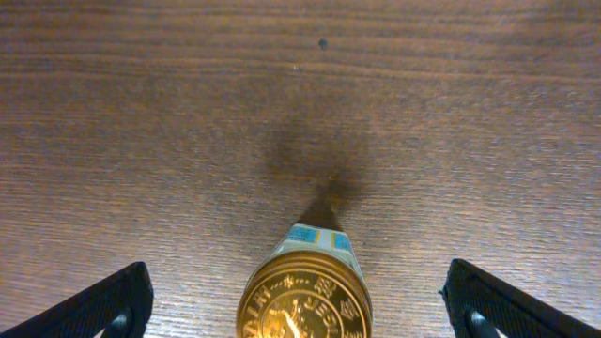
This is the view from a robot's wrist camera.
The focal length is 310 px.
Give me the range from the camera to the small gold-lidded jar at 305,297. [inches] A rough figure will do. 3 inches
